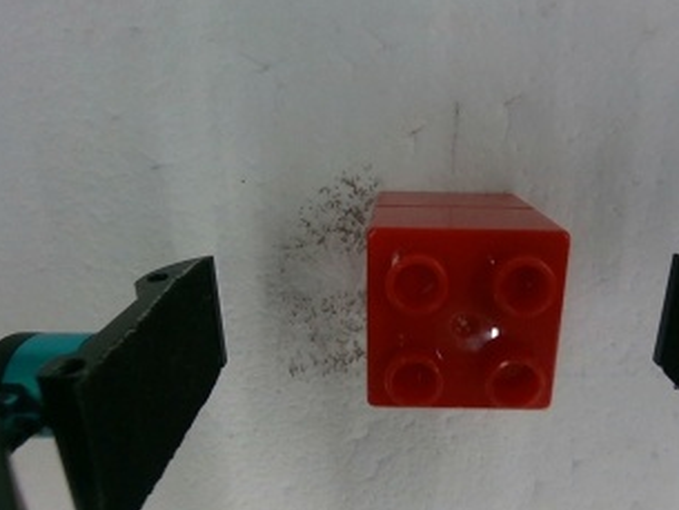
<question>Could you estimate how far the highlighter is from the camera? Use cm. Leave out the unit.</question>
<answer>Highlighter not found</answer>
